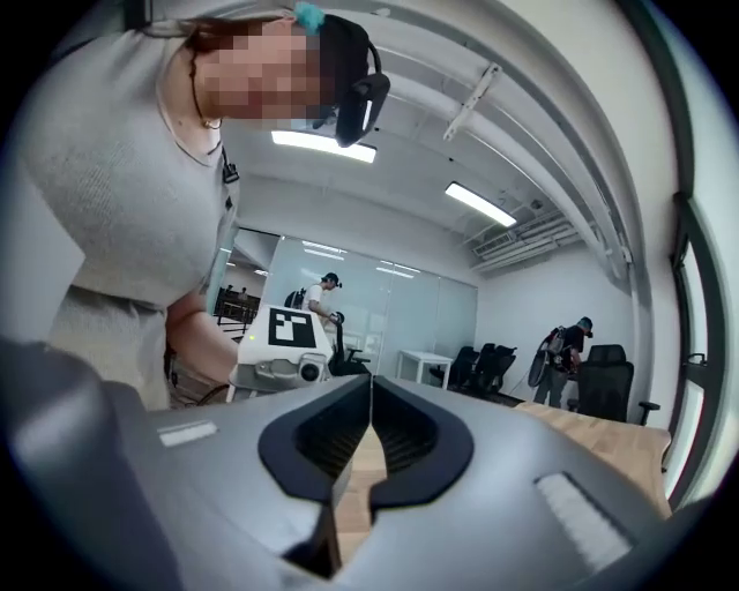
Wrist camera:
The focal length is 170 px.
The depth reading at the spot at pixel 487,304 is 3.6 m.
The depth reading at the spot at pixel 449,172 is 2.2 m.
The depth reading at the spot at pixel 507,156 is 0.6 m.
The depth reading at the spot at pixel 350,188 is 3.0 m.
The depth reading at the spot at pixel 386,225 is 3.4 m.
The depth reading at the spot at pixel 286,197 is 3.0 m.
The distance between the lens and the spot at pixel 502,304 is 3.2 m.
